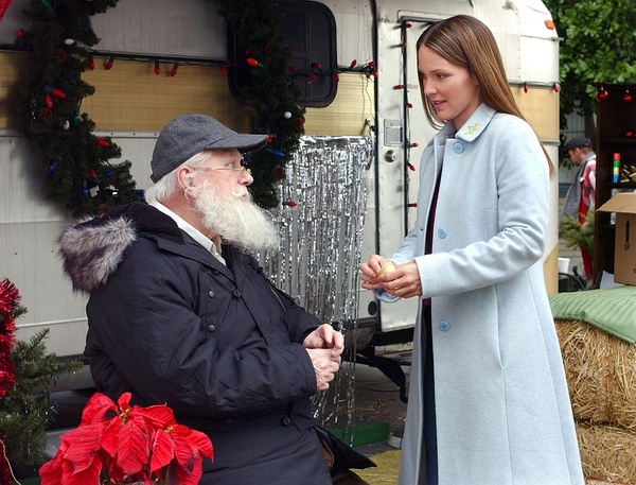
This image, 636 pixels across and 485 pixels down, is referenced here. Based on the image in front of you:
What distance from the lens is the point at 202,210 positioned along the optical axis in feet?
9.89

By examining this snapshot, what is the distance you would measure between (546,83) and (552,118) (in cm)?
29

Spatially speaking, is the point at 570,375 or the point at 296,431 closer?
the point at 296,431

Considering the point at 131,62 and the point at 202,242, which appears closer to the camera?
the point at 202,242

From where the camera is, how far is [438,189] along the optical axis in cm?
323

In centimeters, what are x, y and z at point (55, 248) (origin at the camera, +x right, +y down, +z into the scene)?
(-125, 3, 468)

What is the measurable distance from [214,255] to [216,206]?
0.53 feet

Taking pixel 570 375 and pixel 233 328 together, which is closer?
pixel 233 328

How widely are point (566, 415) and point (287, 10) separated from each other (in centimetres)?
324

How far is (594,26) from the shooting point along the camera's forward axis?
43.2ft

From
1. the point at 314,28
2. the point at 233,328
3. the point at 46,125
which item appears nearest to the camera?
the point at 233,328

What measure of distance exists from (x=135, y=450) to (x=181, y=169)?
104 centimetres

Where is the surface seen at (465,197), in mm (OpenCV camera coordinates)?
(464, -140, 3080)

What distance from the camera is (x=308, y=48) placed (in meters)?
5.64

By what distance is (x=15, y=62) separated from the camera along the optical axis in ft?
14.8

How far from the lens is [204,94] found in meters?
5.21

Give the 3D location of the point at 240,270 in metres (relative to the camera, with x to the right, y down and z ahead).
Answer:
(-0.25, 0.09, 3.10)

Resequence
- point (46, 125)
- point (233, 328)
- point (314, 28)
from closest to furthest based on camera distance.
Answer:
point (233, 328)
point (46, 125)
point (314, 28)

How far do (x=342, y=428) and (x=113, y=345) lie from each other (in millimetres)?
3413

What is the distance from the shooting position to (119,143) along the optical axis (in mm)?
4895

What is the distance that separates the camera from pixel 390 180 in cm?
606

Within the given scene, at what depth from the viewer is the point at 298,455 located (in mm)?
2896

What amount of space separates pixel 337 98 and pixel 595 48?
28.8ft
